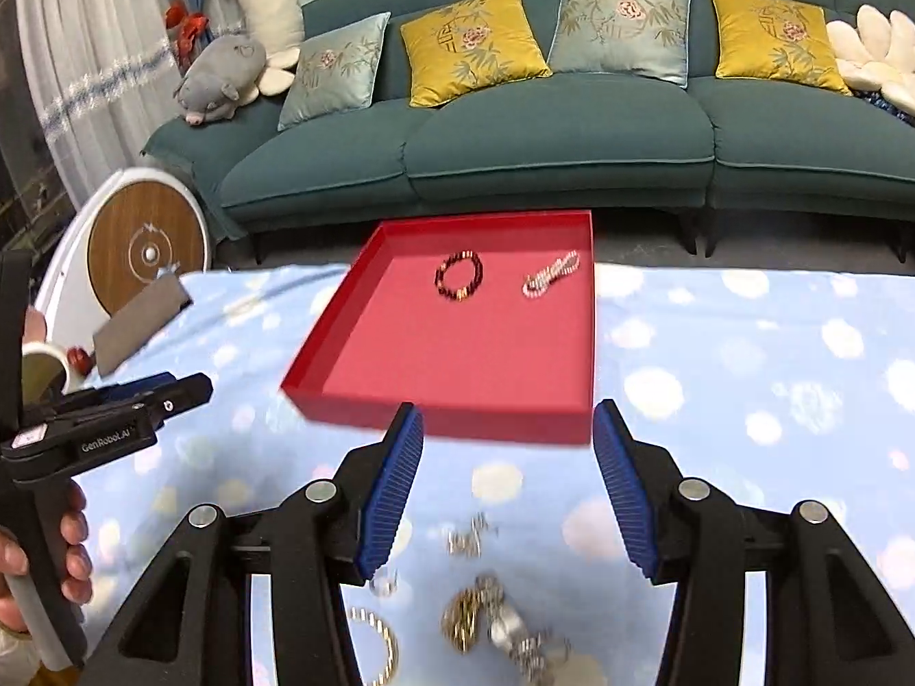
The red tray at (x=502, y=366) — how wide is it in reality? 0.248 metres
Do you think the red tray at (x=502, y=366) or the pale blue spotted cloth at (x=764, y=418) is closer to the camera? The pale blue spotted cloth
